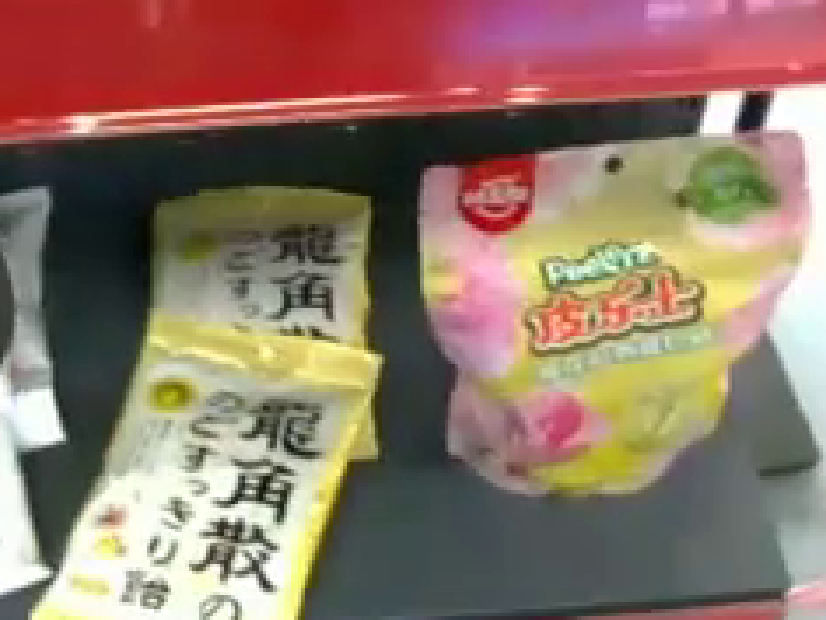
Q: Edge to edge, how wide is the pink bag, in inches?
A: 6.1in
Q: I'd like the distance from the camera to the pink bag. Measure in inches.
A: 20.4in
